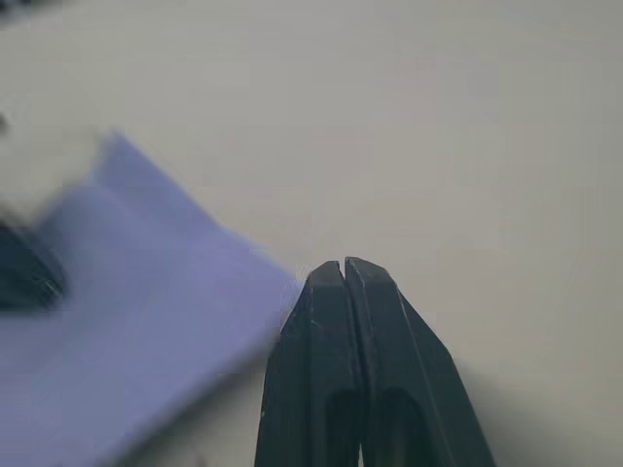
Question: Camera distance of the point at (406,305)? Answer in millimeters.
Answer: Its depth is about 72 mm.

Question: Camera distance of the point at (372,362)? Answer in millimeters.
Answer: Its depth is about 62 mm.

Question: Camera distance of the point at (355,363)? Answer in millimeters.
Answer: Its depth is about 63 mm.

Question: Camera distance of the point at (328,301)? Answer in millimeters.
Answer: Its depth is about 71 mm.

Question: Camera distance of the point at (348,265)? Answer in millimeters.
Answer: Its depth is about 86 mm.

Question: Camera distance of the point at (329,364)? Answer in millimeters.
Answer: Its depth is about 61 mm.

